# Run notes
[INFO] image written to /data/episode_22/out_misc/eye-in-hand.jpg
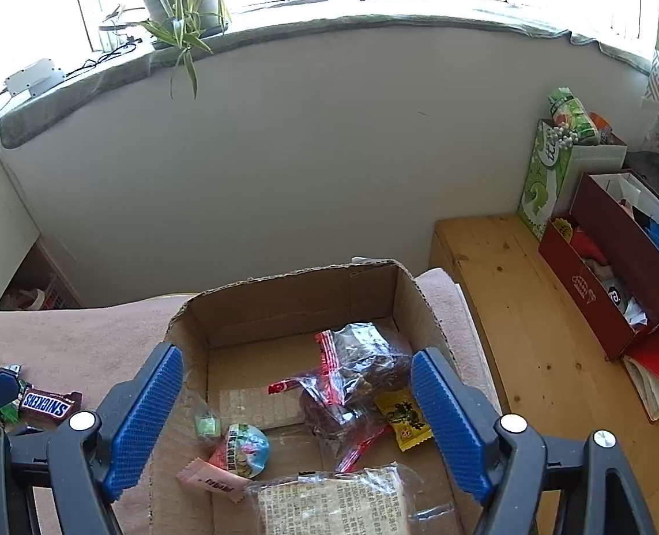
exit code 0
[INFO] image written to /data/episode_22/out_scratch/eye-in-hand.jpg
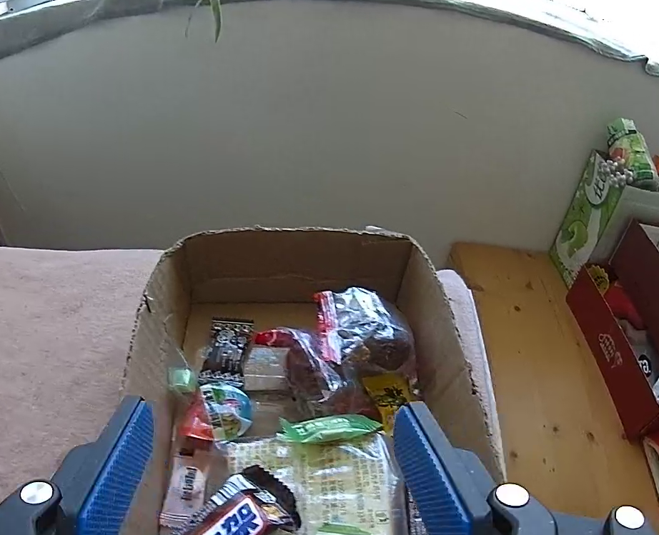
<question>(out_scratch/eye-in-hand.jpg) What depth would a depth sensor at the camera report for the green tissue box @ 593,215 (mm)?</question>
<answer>About 675 millimeters from the camera.</answer>
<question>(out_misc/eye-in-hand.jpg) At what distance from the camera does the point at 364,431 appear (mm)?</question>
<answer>I'd estimate 197 millimeters.</answer>
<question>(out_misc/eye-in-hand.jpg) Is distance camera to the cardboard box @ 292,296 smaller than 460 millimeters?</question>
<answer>yes</answer>
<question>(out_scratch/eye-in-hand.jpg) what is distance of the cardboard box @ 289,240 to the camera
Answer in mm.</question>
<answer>Looks like 292 millimeters.</answer>
